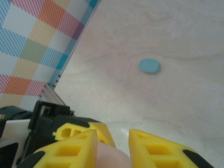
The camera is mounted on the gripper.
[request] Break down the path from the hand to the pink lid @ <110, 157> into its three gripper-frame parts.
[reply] left: 0.1 cm / down: 2.5 cm / forward: 0.2 cm
